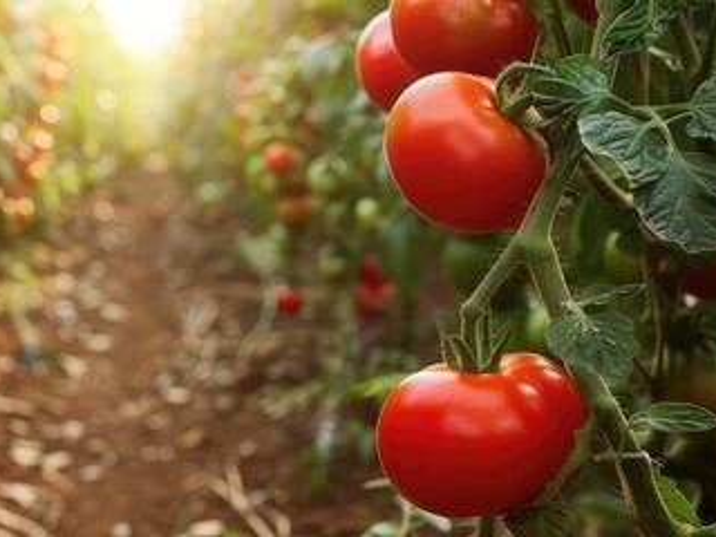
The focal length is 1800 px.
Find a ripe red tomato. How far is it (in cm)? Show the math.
Position in the image: (479, 435)
Edges: (379, 464), (585, 406)
Size in pixels = √((585 − 379)² + (464 − 406)²) = 214 px
Physical size ≈ 8.7 cm
Distance from the camera = focal length × physical size ÷ size in pixels = 1800 × 8.7 ÷ 214 = 73.2 cm
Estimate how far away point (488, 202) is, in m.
0.756
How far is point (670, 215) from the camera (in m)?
0.705
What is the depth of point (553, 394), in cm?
74.4
